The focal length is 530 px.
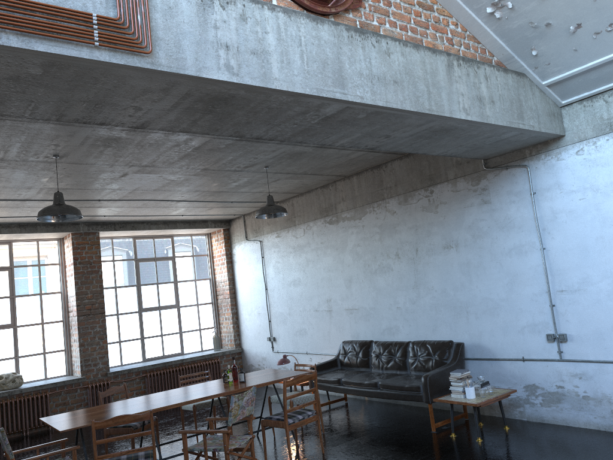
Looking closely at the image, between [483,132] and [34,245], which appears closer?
[483,132]

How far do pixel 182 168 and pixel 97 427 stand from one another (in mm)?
3695

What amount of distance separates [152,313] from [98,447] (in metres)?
4.45

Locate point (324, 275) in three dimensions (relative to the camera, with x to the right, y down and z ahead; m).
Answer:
(0.33, 0.85, 10.01)

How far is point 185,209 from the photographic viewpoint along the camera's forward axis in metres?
10.8

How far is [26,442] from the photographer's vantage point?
8982 millimetres

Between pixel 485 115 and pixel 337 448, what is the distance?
14.0ft

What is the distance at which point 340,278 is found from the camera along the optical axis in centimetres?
964

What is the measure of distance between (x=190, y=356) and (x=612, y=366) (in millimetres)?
8606

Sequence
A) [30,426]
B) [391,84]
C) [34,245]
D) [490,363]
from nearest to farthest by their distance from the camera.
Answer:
[391,84]
[490,363]
[30,426]
[34,245]

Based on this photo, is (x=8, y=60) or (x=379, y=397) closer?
(x=8, y=60)

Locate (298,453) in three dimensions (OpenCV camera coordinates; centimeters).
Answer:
(-10, 276, 655)

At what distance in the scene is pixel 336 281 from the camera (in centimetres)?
973

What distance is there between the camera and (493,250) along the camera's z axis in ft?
23.3

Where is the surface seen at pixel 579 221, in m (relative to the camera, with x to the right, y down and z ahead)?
(3.19, -0.10, 6.20)

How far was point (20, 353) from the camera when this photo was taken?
10.6 meters

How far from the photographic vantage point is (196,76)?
136 inches

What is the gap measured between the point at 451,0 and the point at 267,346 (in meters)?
8.32

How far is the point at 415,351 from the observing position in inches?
306

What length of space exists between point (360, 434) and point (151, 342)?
6635mm

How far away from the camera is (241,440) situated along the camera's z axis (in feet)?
18.8

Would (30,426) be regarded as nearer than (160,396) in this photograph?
No

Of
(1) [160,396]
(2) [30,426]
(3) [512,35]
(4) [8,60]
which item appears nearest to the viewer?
(4) [8,60]
